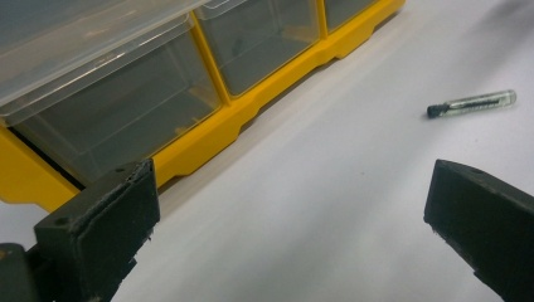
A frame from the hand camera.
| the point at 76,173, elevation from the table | 4.9 centimetres. |
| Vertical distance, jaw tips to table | 6.1 centimetres. |
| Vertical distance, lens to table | 14.6 centimetres. |
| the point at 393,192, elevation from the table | 0.0 centimetres. |
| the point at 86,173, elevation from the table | 4.5 centimetres. |
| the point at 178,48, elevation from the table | 8.5 centimetres. |
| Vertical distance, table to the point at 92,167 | 4.6 centimetres. |
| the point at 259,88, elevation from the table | 2.5 centimetres. |
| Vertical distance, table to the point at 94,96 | 8.4 centimetres. |
